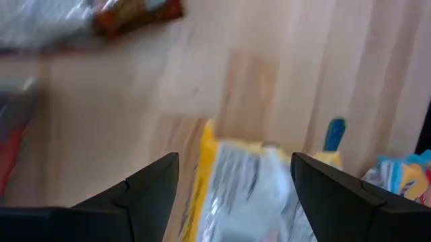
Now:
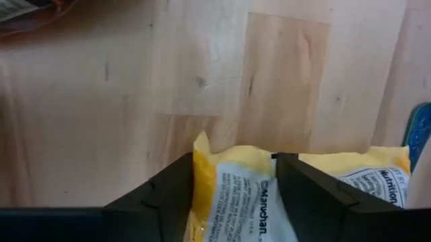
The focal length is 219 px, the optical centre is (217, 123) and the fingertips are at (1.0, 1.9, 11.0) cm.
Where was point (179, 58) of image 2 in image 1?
[183, 75]
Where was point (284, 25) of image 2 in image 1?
[251, 59]
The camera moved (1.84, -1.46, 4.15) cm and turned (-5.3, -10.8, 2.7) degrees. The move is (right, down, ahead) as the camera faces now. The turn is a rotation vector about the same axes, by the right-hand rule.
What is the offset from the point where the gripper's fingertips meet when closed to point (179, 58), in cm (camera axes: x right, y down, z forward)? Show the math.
In image 1: (183, 75)
Lens distortion: small
With the camera's turn undone = (183, 75) rotated by (5.3, 10.8, -2.7) degrees = (222, 55)
Shift in x = 222 - 179 = 43 px
Pixels from centre = 222 - 217 = 5 px
Depth = (focal length × move right - pixels from centre × move ahead) / shift = (219 × 1.84 - 5 × 4.15) / 43 = (402.96 - 20.75) / 43 = 382.21 / 43 = 8.9 cm
Right of the camera = (x - centre x) × depth / focal length = (179 - 217) × 8.9 / 219 = -1.5 cm
Down from the camera = (y - centre y) × depth / focal length = (58 - 123) × 8.9 / 219 = -2.6 cm
From the fingertips = (right, down, depth) - fingertips = (-1.5, -2.6, 8.9) - (1.0, 1.9, 11.0) = (-2.5, -4.5, -2.1) cm
Between the fingers? no
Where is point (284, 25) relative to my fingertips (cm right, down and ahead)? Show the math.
In image 1: (251, 59)
Lens distortion: small
With the camera's turn undone = (251, 59) rotated by (5.3, 10.8, -2.7) degrees = (293, 30)
Shift in x = 293 - 284 = 9 px, too small to triangulate
Depth ≈ 9.7 cm
Right of the camera = (x - centre x) × depth / focal length = (284 - 217) × 9.7 / 219 = 3.0 cm
Down from the camera = (y - centre y) × depth / focal length = (25 - 123) × 9.7 / 219 = -4.3 cm
From the fingertips = (right, down, depth) - fingertips = (3.0, -4.3, 9.7) - (1.0, 1.9, 11.0) = (2.0, -6.2, -1.3) cm
Between the fingers? no
